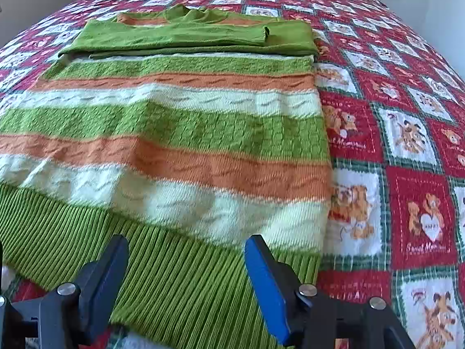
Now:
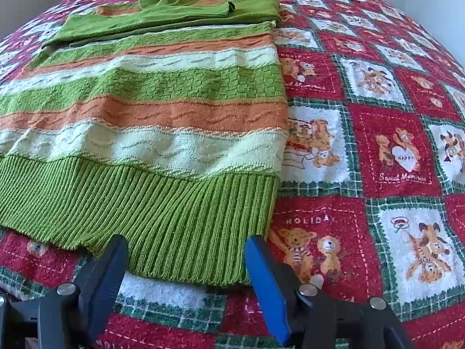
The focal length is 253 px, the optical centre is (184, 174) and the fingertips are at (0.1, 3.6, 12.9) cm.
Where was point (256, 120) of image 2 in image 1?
[302, 187]
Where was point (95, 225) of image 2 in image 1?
[130, 295]
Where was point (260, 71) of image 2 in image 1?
[305, 124]
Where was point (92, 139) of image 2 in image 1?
[122, 191]
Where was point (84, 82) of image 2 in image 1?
[109, 111]
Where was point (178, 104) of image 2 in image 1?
[219, 158]
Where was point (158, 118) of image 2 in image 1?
[196, 172]
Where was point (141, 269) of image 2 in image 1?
[183, 346]
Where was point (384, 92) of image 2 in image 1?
[418, 151]
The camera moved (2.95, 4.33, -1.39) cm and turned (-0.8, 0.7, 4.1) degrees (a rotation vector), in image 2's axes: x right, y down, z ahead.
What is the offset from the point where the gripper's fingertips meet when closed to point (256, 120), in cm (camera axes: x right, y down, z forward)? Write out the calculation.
Match in image 1: (302, 187)
Lens distortion: large, but it has little effect on this depth
Without the rotation = (302, 187) rotated by (0.8, -0.7, -4.1) degrees = (299, 175)
Shift in y = 175 - 120 = 55 px
Pixels from centre = 175 - 174 = 1 px
Depth = (focal length * move down - pixels from centre * move ahead) / shift = (253 * 4.33 - 1 * (-1.39)) / 55 = (1095.49 - (-1.39)) / 55 = 1096.88 / 55 = 19.9 cm
Right of the camera ≈ 6.0 cm
Down from the camera ≈ -4.5 cm
Offset = (right, down, depth) - fingertips = (6.0, -4.5, 19.9) - (0.1, 3.6, 12.9) = (5.9, -8.1, 7.0) cm
Between the fingers? no
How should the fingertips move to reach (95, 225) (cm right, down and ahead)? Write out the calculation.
Match in image 1: (130, 295)
Lens distortion: too large to triangulate
Estimated depth ≈ 16.0 cm
Right of the camera ≈ -6.0 cm
Down from the camera ≈ 3.4 cm
Offset = (right, down, depth) - fingertips = (-6.0, 3.4, 16.0) - (0.1, 3.6, 12.9) = (-6.1, -0.2, 3.1) cm
Between the fingers? no
